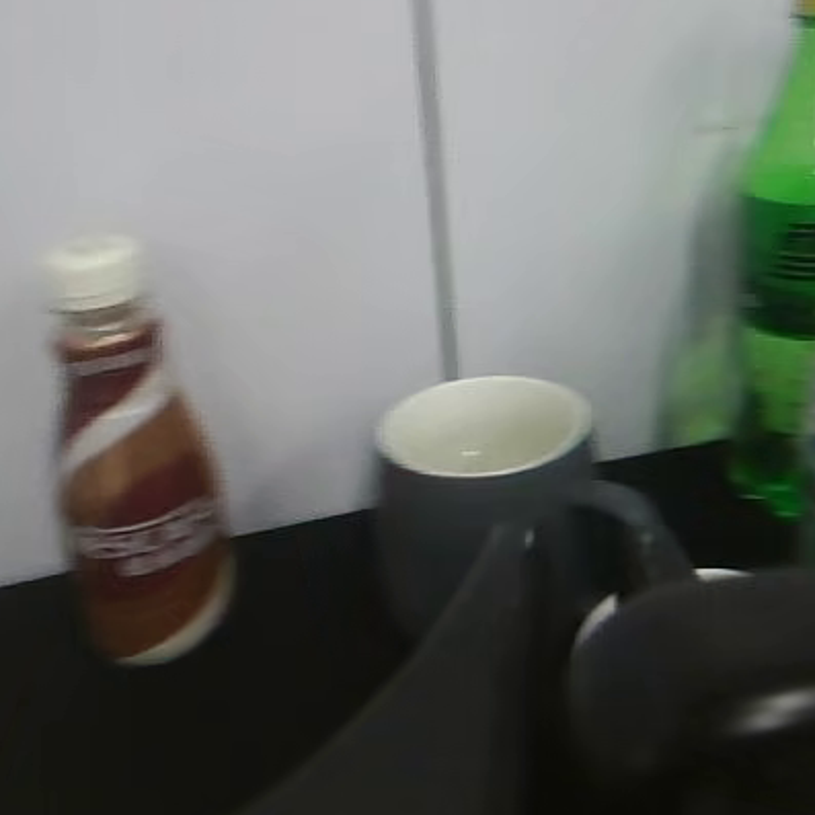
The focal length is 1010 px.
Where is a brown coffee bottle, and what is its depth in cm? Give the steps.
Position in the image: (134, 464)
Endpoints: (81, 243), (173, 657)
Span in the image = √((173 − 81)² + (657 − 243)²) = 424 px
Physical span ≈ 15.8 cm
Distance from the camera = focal length × physical span ÷ span in the image = 1010 × 15.8 ÷ 424 = 37.6 cm
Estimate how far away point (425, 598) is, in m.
0.363
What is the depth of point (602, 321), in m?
0.477
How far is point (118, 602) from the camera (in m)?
0.370
